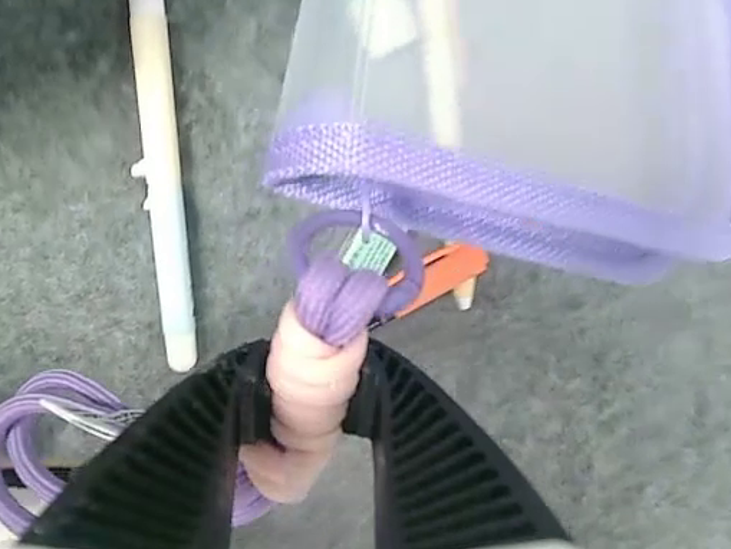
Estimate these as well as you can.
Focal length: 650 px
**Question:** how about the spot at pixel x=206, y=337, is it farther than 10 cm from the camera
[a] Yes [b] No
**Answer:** a

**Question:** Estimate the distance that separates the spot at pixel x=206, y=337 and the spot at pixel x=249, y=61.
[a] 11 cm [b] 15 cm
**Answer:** a

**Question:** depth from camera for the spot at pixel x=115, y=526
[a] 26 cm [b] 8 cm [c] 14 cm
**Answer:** b

